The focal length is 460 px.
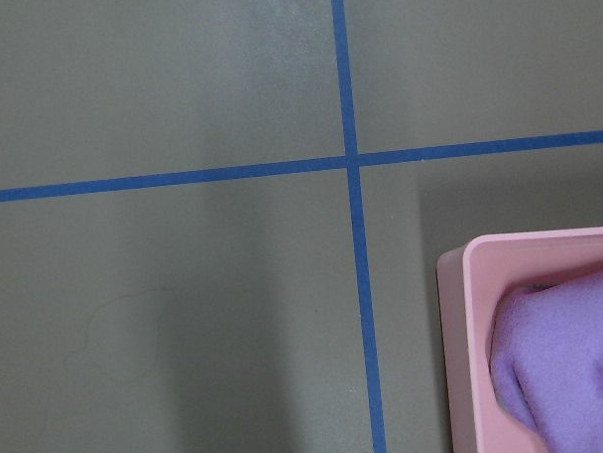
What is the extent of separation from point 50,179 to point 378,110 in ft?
0.918

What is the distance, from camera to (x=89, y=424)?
0.372 meters

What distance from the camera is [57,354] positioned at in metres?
0.376

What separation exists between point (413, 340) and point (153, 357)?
20.9cm

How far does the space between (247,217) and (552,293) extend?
238 millimetres

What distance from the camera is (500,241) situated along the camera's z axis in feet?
0.898

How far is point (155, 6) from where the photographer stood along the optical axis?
0.388 metres

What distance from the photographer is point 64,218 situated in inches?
15.03

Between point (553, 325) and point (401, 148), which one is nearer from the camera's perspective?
point (553, 325)

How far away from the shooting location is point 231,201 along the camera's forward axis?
0.376 meters

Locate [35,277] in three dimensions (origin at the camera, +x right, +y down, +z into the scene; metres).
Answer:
(-0.222, 0.043, 0.380)

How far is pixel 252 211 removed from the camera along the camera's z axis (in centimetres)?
37.5

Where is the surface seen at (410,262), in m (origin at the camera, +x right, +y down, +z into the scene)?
(0.087, 0.029, 0.367)

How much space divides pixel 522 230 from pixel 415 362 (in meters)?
0.134

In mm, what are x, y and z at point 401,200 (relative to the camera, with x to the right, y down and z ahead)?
(80, -21, 370)

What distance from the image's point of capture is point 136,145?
38.2 centimetres

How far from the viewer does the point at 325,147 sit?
1.230 ft

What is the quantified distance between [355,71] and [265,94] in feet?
0.252

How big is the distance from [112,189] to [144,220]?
0.038 m

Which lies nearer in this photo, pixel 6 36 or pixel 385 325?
pixel 385 325
